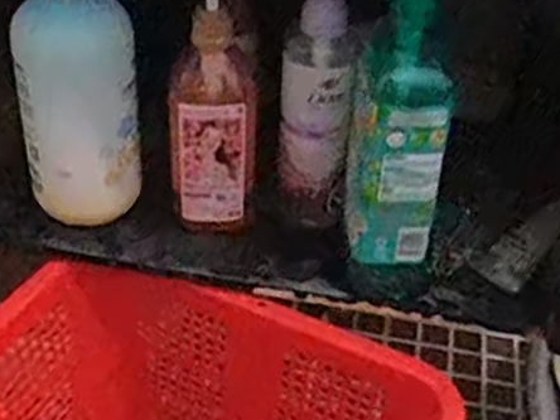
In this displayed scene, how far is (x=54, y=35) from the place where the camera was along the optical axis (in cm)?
64.1

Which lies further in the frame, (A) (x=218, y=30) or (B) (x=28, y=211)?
(B) (x=28, y=211)

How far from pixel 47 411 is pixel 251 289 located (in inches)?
12.98

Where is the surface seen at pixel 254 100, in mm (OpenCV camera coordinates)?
(-21, -90, 681)

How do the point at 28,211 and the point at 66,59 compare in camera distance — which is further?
the point at 28,211

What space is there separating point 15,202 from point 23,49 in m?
0.16

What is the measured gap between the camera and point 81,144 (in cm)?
68.2

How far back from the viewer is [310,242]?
0.75m

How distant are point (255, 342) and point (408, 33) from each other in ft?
0.97

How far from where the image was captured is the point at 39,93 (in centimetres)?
65.5

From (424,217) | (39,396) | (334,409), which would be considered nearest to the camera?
(424,217)

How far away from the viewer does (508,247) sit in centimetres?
70.1

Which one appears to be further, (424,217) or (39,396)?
(39,396)

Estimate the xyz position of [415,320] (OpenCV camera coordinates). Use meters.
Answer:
(0.110, 0.090, 0.676)

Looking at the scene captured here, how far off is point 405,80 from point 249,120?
147 mm

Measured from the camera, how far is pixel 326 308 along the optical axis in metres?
0.68

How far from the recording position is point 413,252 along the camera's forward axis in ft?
2.13

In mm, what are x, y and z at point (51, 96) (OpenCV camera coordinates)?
(-181, -90, 657)

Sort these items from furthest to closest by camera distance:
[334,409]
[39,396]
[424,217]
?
[39,396]
[334,409]
[424,217]

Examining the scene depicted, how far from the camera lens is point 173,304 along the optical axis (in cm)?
74.0

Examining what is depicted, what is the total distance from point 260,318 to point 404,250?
0.455 ft

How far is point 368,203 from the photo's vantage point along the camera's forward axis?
62.2 centimetres

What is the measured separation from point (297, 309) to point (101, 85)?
241mm
